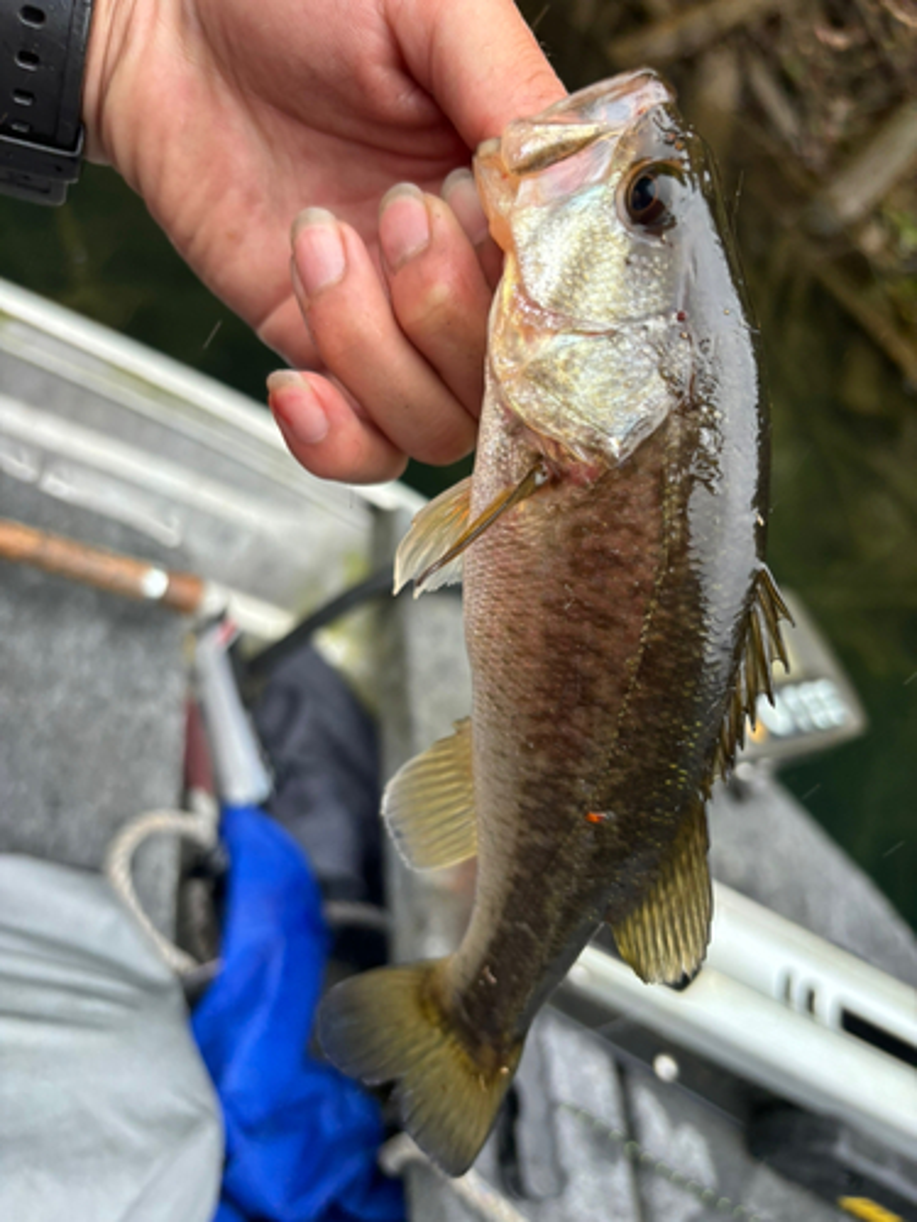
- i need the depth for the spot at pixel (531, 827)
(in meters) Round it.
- Approximately 0.30 m.
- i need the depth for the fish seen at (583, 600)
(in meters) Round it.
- Approximately 0.29 m.
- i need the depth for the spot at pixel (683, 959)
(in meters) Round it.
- Approximately 0.29 m.
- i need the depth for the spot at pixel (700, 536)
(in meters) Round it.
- Approximately 0.28 m.
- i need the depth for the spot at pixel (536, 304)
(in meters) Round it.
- Approximately 0.29 m.
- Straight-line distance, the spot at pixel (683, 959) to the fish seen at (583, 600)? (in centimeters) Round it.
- That's roughly 9 cm.
